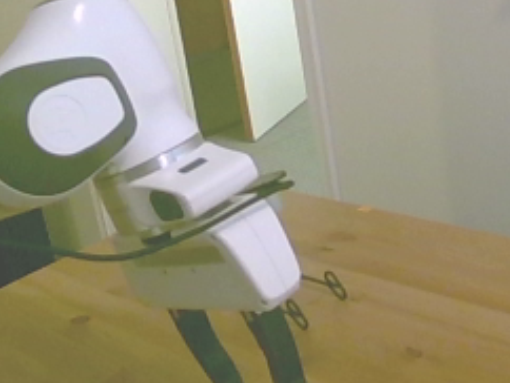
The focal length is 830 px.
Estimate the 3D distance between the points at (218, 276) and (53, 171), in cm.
14.7
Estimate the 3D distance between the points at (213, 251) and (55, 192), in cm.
12.2
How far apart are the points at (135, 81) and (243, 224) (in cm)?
12.8
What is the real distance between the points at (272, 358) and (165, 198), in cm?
14.6
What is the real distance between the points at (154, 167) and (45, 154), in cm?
9.6
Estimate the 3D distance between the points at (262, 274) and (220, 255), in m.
0.042
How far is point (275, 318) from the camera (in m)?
0.609
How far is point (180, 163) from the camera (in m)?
0.599
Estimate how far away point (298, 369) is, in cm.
62.4
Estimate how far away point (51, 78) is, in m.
0.521
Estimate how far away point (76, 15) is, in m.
0.575
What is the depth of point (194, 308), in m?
0.678
